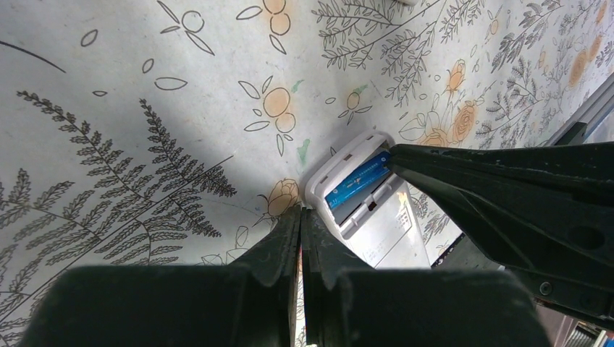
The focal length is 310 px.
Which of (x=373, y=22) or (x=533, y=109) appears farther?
(x=533, y=109)

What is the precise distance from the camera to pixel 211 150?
116mm

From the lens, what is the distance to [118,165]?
0.10 metres

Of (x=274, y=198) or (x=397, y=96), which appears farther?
(x=397, y=96)

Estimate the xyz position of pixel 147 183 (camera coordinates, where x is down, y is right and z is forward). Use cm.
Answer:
(0.2, -5.5, 10.6)

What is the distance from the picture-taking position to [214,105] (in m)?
0.11

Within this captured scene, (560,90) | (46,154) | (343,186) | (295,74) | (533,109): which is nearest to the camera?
(46,154)

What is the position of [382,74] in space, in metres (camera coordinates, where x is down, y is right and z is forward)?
(-0.052, 0.038, 0.157)

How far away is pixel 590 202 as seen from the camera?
0.10 meters

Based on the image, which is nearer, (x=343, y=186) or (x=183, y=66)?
(x=183, y=66)

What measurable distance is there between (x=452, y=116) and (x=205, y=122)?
167 millimetres

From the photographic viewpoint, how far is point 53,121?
0.09 metres

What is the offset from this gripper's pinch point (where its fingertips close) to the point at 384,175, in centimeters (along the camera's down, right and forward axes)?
(-2.0, 4.2, 1.5)

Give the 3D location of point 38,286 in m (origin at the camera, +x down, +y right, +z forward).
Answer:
(0.035, -0.085, 0.097)

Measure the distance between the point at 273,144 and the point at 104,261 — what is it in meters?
0.07

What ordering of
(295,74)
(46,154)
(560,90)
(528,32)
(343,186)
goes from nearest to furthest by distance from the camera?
(46,154) < (295,74) < (343,186) < (528,32) < (560,90)

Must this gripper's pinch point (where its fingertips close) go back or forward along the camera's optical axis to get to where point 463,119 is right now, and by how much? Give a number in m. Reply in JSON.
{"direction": "forward", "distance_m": 0.072}

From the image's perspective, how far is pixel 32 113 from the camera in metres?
0.08

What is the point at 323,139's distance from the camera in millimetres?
148

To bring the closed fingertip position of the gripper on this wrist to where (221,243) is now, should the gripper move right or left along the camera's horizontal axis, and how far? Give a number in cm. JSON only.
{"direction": "left", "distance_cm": 3.5}

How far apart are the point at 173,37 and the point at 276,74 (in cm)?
3.9

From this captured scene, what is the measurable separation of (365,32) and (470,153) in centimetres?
7.1

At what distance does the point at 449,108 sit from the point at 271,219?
0.14 meters

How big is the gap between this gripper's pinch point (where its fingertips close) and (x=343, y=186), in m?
0.02

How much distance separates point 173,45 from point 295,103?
51 mm

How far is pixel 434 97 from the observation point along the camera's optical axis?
0.627 feet

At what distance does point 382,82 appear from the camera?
0.521ft
